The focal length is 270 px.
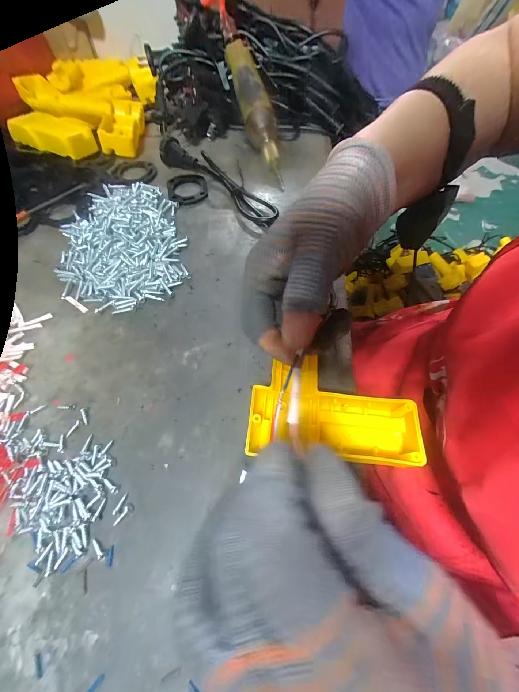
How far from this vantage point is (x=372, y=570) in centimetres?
8.9

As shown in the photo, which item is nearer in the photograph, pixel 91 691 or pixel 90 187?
pixel 91 691

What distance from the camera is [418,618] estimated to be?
3.18 inches

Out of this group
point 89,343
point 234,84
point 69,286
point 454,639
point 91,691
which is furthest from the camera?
point 234,84

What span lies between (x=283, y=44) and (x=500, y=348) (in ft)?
1.69

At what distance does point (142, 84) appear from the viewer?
447 mm

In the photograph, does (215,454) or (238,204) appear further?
(238,204)

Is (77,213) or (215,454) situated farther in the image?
(77,213)

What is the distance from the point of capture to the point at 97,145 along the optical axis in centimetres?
36.3

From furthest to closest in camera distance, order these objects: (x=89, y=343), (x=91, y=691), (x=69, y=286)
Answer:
(x=69, y=286), (x=89, y=343), (x=91, y=691)

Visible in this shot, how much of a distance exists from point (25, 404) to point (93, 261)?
0.491 ft

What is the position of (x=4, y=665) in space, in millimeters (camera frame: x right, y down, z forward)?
(-142, 178, 150)

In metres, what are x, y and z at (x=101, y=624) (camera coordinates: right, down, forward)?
(-0.092, 0.162, 0.157)

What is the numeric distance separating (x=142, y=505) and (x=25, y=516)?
74mm

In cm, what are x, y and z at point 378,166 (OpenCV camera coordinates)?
(7.1, -10.8, 16.2)

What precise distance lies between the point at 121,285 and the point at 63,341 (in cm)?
7.4

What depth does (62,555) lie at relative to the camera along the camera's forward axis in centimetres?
17.1

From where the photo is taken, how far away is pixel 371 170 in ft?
0.53

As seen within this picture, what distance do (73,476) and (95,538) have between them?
0.145 ft

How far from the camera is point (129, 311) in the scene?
25.8cm

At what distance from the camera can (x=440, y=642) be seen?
0.251 feet

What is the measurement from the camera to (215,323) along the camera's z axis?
0.25 meters

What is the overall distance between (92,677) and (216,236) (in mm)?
344
